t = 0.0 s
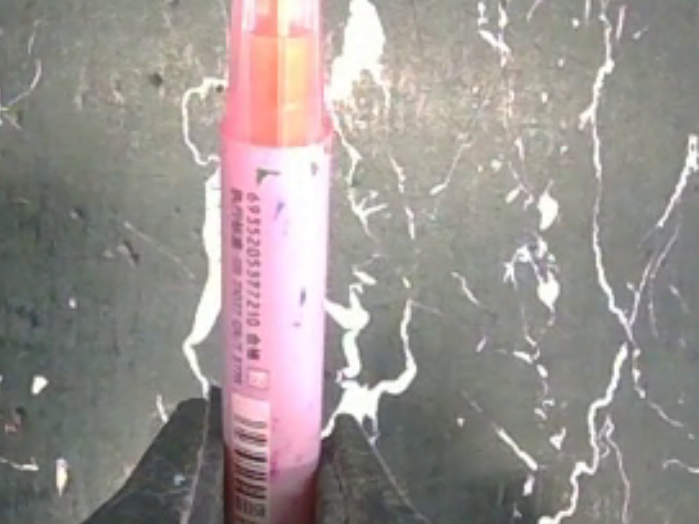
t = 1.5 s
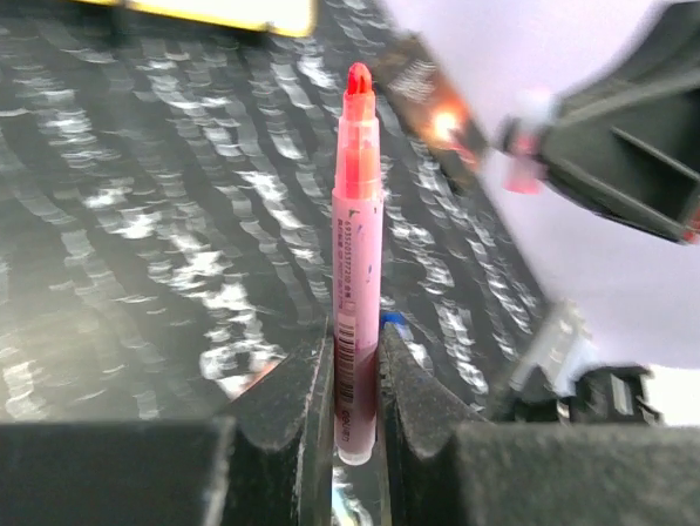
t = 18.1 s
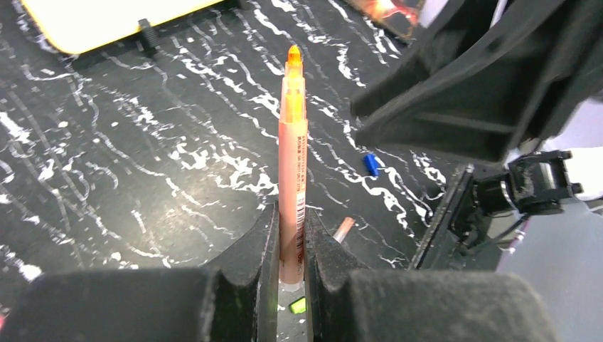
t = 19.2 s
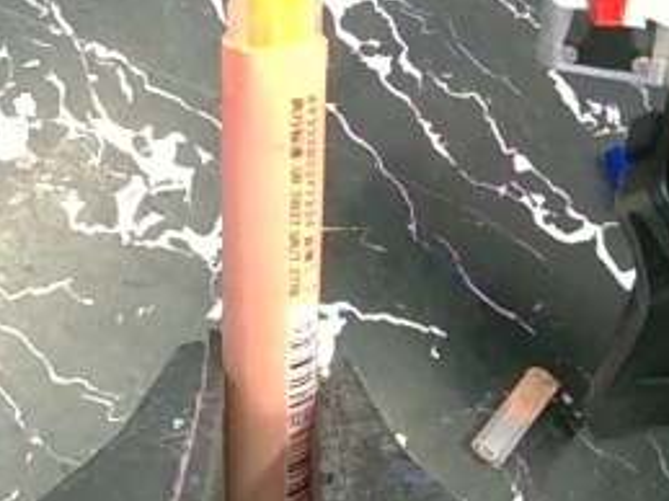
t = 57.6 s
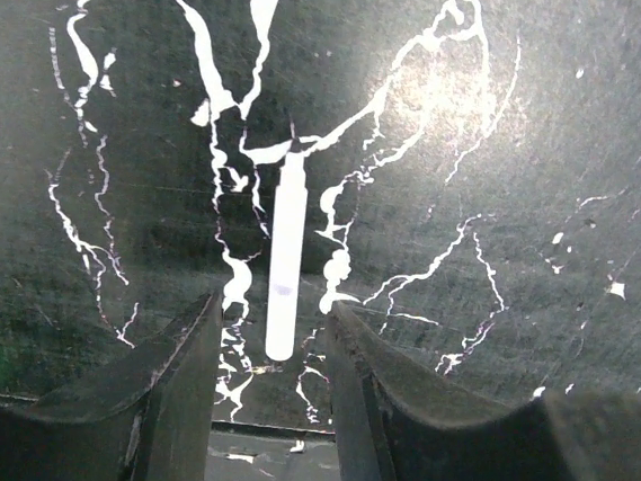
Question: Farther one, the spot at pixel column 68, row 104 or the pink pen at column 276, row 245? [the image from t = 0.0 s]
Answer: the spot at pixel column 68, row 104

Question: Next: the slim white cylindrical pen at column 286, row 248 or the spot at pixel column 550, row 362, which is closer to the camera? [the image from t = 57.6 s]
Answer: the slim white cylindrical pen at column 286, row 248

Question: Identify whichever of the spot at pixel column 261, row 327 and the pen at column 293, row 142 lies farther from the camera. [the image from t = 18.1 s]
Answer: the pen at column 293, row 142

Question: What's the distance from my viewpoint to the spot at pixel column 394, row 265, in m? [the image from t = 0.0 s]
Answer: 0.297m

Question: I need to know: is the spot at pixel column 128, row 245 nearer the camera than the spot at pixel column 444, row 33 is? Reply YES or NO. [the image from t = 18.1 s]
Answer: NO

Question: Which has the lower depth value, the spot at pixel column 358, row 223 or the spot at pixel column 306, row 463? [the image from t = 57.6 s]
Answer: the spot at pixel column 358, row 223

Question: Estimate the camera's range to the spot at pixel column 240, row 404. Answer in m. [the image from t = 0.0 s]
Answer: 0.116m

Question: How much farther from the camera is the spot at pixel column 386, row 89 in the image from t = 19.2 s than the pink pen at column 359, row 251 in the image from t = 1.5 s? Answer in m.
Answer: 0.320m

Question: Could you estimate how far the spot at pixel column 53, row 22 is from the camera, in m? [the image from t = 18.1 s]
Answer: 0.309m

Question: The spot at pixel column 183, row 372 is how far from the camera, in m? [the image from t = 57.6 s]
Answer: 0.087m

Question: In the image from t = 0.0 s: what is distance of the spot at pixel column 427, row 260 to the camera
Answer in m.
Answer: 0.299m

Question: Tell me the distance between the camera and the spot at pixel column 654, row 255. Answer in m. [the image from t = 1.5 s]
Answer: 0.701m

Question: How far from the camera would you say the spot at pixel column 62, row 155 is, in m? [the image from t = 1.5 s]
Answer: 0.339m

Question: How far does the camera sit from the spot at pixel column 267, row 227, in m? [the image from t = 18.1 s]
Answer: 0.109m

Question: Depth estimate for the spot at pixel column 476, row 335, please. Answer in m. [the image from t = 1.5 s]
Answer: 0.595m

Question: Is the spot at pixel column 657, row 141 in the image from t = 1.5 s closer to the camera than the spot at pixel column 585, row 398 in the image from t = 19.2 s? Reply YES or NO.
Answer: YES

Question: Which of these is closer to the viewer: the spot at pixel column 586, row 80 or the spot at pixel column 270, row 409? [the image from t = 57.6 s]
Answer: the spot at pixel column 586, row 80

